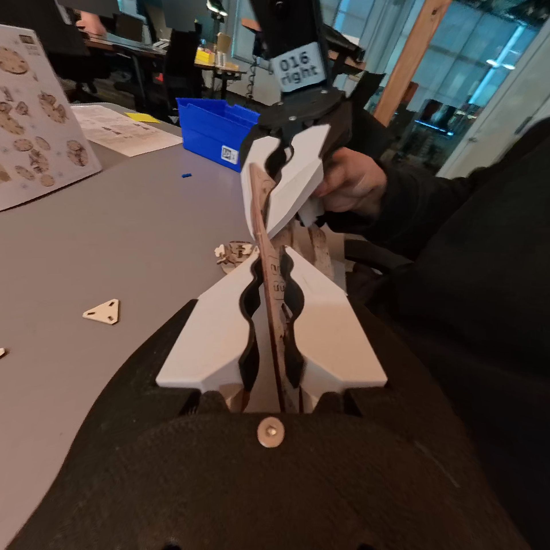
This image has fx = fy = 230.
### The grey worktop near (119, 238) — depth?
roughly 29.9 centimeters

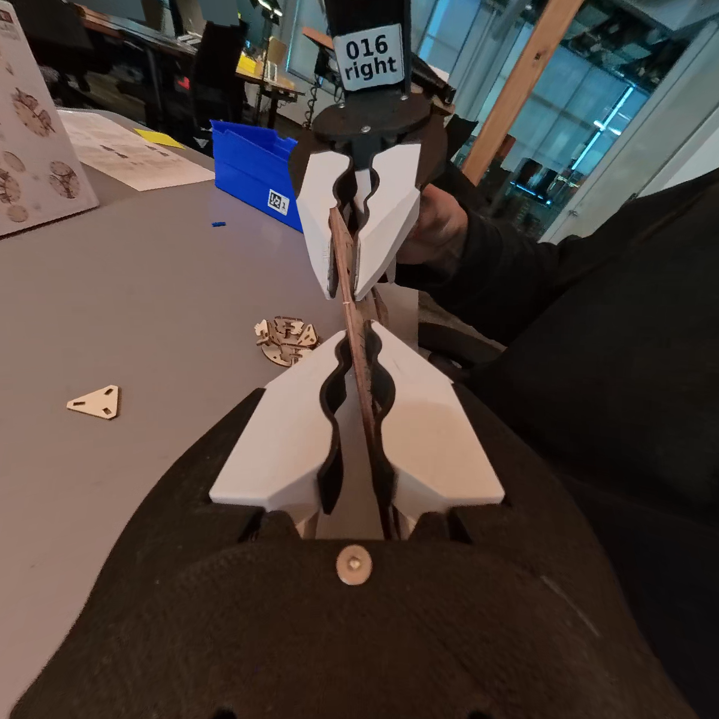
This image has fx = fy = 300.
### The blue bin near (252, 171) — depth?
roughly 53.1 centimeters

